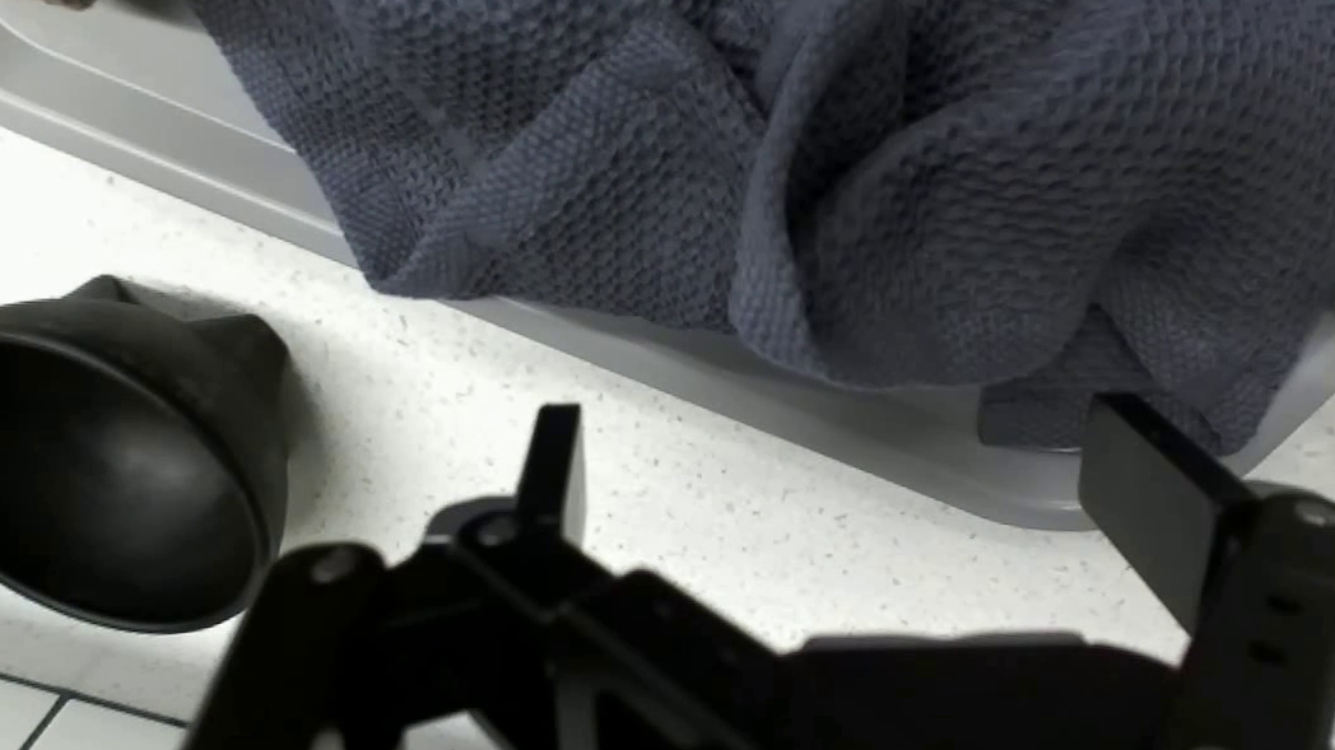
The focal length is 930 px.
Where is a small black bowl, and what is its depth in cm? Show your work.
Location: (77, 470)
Edges: (40, 604), (124, 282)
Span in the image = sqrt((124 - 40)^2 + (604 - 282)^2) = 333 px
Physical span: about 11.1 cm
Depth = focal length * physical span / span in the image = 930 * 11.1 / 333 = 31.0 cm
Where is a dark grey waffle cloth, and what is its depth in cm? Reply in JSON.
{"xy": [550, 150], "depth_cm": 21.2}
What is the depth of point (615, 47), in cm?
20.7
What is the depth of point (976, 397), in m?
0.279
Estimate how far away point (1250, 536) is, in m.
0.108
